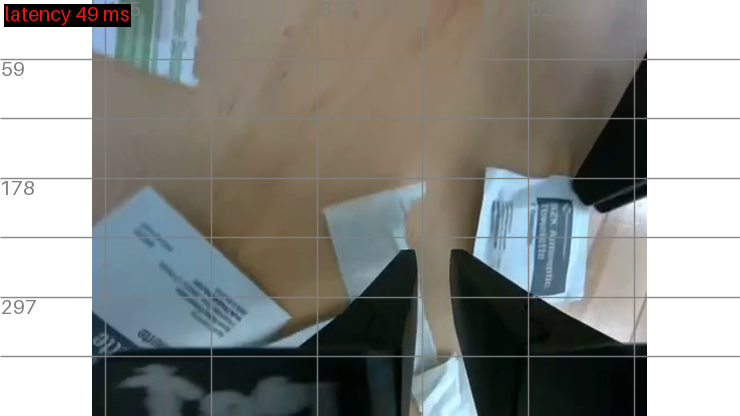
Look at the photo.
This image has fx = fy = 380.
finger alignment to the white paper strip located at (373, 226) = 2.0 cm to the left, 1.1 cm up.
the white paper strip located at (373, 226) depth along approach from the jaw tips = 0.8 cm.
